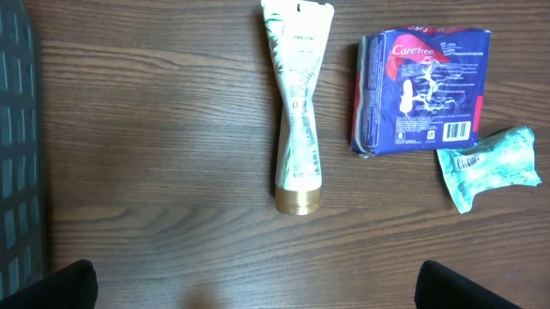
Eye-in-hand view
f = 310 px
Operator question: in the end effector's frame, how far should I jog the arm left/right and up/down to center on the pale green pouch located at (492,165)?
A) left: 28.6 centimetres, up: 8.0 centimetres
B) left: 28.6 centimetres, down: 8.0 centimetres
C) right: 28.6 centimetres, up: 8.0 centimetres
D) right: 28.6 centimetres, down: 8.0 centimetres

D

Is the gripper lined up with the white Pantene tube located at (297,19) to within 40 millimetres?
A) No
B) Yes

A

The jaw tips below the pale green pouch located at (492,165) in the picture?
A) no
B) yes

B

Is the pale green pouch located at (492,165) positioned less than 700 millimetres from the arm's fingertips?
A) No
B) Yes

B

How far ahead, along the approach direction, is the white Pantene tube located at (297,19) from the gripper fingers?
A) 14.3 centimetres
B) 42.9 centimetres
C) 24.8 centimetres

C

